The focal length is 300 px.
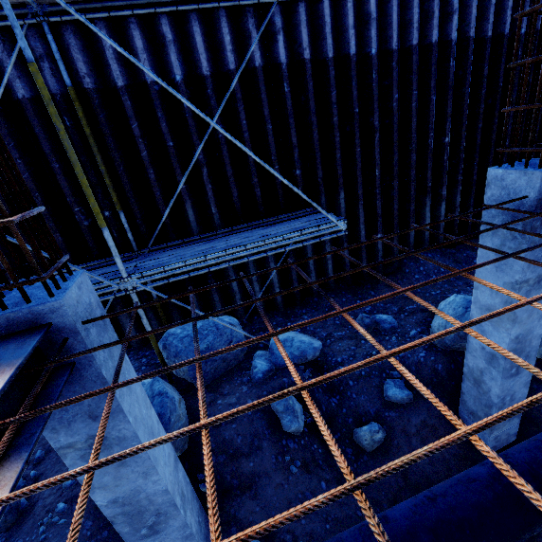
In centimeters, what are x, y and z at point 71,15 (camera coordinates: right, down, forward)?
(-303, -389, 493)

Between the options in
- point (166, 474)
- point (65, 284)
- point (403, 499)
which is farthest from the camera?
point (403, 499)

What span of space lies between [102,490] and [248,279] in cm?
508

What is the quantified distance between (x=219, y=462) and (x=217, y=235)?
4.21 m

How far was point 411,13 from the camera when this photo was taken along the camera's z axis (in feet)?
20.8

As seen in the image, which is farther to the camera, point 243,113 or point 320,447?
point 243,113

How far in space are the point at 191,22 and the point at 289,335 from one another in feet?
19.3

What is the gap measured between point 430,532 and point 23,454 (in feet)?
11.1

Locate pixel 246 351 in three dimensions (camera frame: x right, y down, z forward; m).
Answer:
(-0.53, 1.83, 6.83)

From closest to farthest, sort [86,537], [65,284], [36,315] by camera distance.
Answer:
[36,315], [65,284], [86,537]

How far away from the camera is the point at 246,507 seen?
4.33m

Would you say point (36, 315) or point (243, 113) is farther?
point (243, 113)

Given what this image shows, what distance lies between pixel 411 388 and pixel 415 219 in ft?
15.6

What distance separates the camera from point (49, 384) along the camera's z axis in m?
2.13

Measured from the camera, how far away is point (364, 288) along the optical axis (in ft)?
26.4

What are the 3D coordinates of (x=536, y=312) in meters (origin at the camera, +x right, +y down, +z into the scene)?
(3.42, 0.53, 3.73)

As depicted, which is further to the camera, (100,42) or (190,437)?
(100,42)

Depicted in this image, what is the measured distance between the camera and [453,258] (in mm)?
8393

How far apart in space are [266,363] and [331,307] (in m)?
2.72

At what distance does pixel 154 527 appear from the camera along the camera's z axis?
318 centimetres

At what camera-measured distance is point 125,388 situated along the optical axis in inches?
109

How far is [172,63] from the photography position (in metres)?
5.56

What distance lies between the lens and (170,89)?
4.25m
